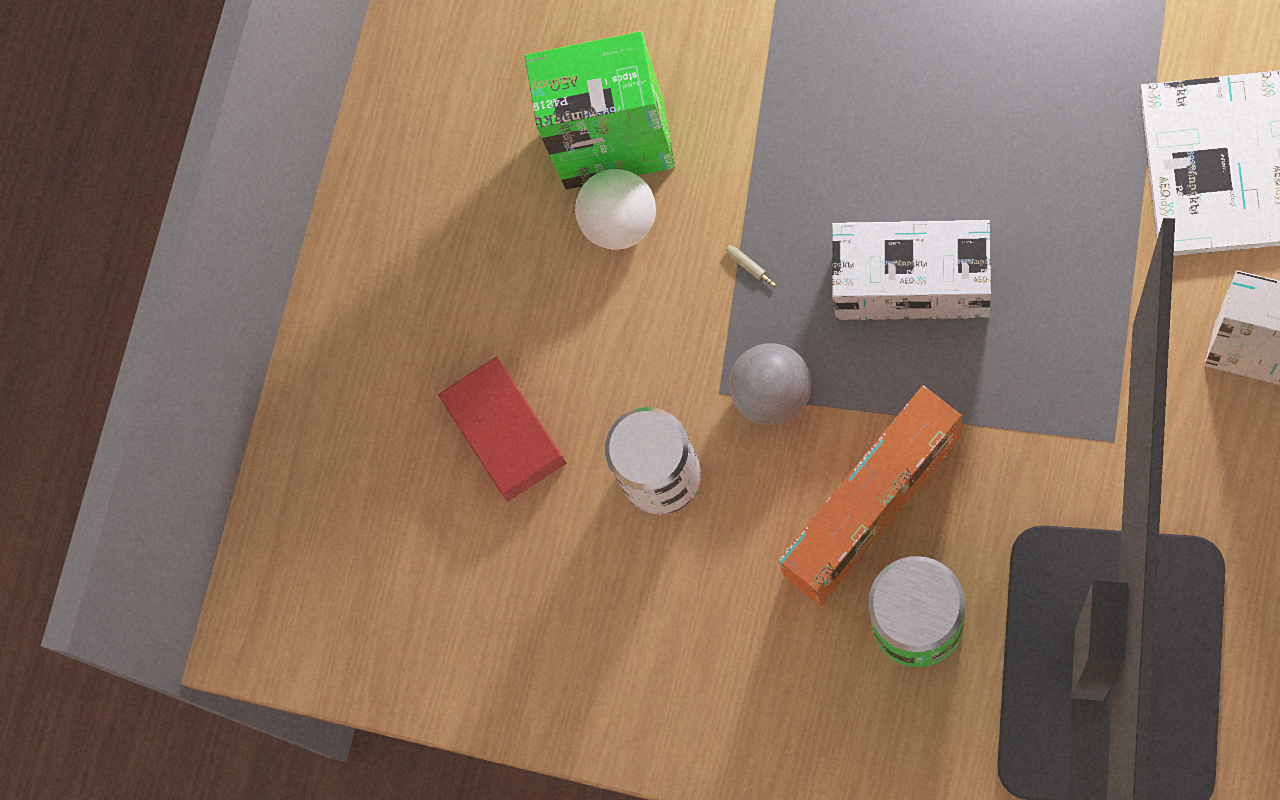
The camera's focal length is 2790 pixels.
(1) depth of the plug at column 748, row 264
[1] 2.32 m
[2] 5.90 m
[3] 3.70 m
Solution: 1
(2) Where along the depth axis is the can at column 653, row 460, counting from the camera?
[1] 2.17 m
[2] 5.07 m
[3] 3.32 m
Solution: 1
(3) What's the camera's distance to the ball at column 770, row 384?
[1] 2.23 m
[2] 4.14 m
Solution: 1
(4) Which is the closer of the two, the spot at column 34, row 551 or the spot at column 1079, row 658?
[1] the spot at column 1079, row 658
[2] the spot at column 34, row 551
Solution: 1
(5) For this image, determine the depth of the spot at column 365, row 168.
[1] 2.38 m
[2] 3.79 m
Solution: 1
(6) i need the depth for the box at column 871, row 495
[1] 8.52 m
[2] 2.19 m
[3] 4.32 m
Solution: 2
(7) How far into the scene is the spot at column 1158, row 642, counting from the camera?
[1] 1.04 m
[2] 2.22 m
Solution: 2
(8) distance the spot at column 1079, row 658 and the plug at column 748, row 264
[1] 0.24 m
[2] 0.82 m
[3] 0.44 m
Solution: 3
